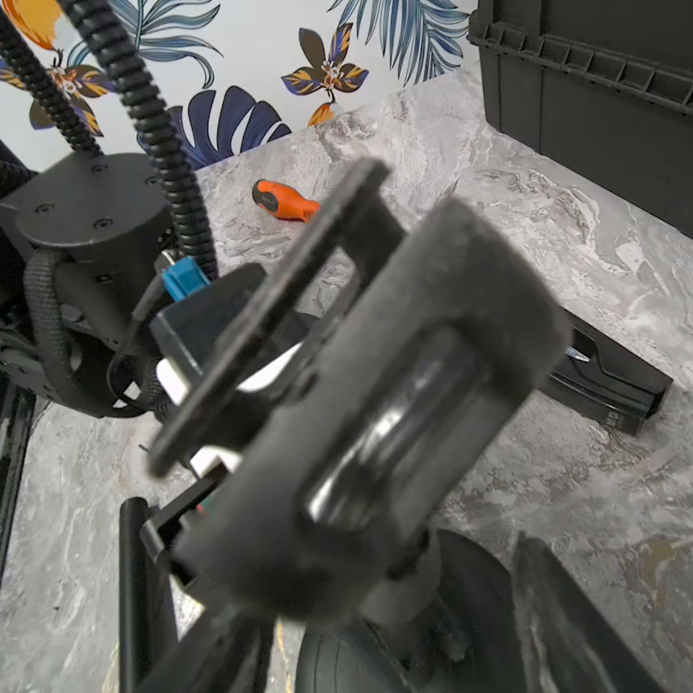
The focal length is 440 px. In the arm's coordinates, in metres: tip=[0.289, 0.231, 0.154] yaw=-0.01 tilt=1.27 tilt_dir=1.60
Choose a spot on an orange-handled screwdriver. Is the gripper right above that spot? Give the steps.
Orange-handled screwdriver: pixel (278, 197)
Going straight down, the gripper lands at: (446, 691)
Gap right in the picture ~ -0.153 m
Gap up in the picture ~ 0.389 m
Picture right, in the arm's axes = (cos(yaw), sin(yaw)) = (cos(-0.01), sin(-0.01)) = (1.000, -0.010)
Picture up, in the arm's axes = (-sin(yaw), cos(yaw)) = (0.010, 1.000)
Move = gap right * picture right + gap up * picture up = -0.153 * (1.000, -0.010) + 0.389 * (0.010, 1.000) = (-0.149, 0.391) m
Goal = tip + move = (0.289, 0.231) + (-0.149, 0.391) = (0.140, 0.622) m
Length of the move = sqrt((-0.149)**2 + 0.391**2) = 0.418 m
Lined up (within 0.02 m)? 0.418 >= 0.02, so no
